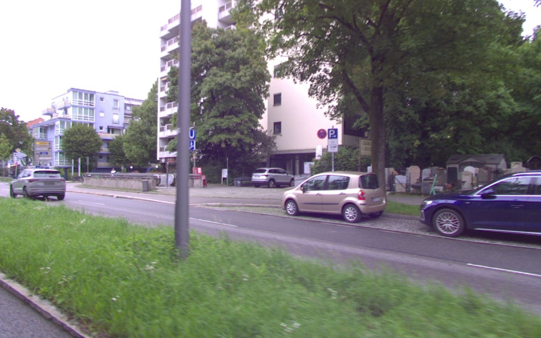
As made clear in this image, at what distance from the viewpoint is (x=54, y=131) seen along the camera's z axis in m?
69.6

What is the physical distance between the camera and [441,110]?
23938 millimetres

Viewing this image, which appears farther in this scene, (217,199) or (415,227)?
(217,199)

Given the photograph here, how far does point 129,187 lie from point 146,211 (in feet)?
46.6

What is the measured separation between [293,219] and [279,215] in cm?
145

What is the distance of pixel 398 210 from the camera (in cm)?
1270

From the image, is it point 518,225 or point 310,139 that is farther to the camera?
point 310,139

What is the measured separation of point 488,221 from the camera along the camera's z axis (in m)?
9.00

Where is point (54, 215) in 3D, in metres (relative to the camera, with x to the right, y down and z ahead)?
(-5.09, 1.07, 8.36)

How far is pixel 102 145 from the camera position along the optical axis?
69950mm

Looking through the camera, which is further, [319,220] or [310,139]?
[310,139]

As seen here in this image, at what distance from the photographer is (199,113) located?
35623 mm

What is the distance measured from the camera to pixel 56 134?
63844mm

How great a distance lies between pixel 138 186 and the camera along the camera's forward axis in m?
25.3

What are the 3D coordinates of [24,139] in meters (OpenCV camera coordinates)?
(-46.56, -5.47, 66.77)

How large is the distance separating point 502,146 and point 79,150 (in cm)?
6305

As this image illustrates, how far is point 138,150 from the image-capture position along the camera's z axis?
53.5 m

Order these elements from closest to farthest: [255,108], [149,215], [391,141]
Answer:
[149,215] → [391,141] → [255,108]

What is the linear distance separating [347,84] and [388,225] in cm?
651

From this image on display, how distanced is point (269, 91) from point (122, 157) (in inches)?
1693

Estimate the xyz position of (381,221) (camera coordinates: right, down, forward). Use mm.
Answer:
(3360, 1540, 11210)

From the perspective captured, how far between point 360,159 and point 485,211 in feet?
45.3

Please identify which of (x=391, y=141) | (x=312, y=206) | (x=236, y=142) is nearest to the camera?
(x=312, y=206)
